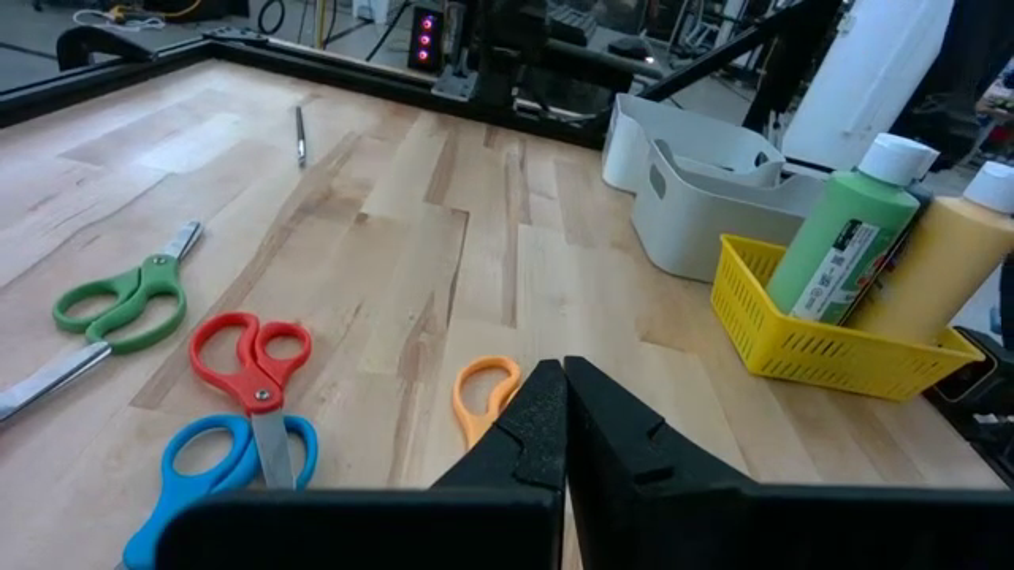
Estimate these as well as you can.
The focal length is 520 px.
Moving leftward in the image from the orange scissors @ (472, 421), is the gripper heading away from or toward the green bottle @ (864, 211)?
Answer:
Away from
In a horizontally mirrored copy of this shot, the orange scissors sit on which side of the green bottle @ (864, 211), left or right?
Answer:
Right
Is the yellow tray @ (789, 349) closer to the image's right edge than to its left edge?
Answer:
Yes
